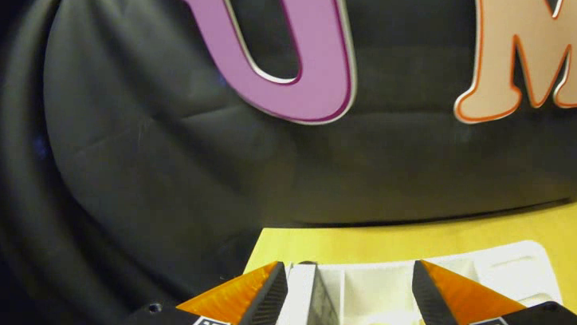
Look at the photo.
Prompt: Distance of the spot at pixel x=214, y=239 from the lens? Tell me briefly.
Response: The spot at pixel x=214, y=239 is at a depth of 57.3 cm.

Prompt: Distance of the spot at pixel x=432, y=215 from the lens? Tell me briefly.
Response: The spot at pixel x=432, y=215 is at a depth of 46.8 cm.

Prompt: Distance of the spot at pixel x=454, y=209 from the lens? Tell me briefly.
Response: The spot at pixel x=454, y=209 is at a depth of 44.0 cm.

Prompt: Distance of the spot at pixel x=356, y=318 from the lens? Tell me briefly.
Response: The spot at pixel x=356, y=318 is at a depth of 33.1 cm.

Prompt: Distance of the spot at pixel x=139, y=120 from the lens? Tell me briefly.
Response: The spot at pixel x=139, y=120 is at a depth of 43.6 cm.

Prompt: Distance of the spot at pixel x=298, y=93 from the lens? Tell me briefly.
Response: The spot at pixel x=298, y=93 is at a depth of 32.2 cm.

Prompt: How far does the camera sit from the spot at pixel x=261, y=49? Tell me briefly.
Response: From the lens, the spot at pixel x=261, y=49 is about 32.7 cm away.

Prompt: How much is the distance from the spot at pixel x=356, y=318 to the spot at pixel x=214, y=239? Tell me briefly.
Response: Going straight from the spot at pixel x=356, y=318 to the spot at pixel x=214, y=239 covers 37.5 cm.

